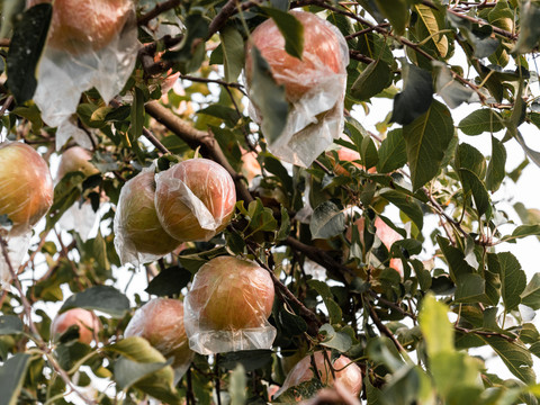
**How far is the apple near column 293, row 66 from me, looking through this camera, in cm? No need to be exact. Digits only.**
86

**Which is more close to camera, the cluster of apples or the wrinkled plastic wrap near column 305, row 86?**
wrinkled plastic wrap

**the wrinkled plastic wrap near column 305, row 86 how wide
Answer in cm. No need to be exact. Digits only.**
9

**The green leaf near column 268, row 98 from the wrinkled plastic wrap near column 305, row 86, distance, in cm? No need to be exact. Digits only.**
11

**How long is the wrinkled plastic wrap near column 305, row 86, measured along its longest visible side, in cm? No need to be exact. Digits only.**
14

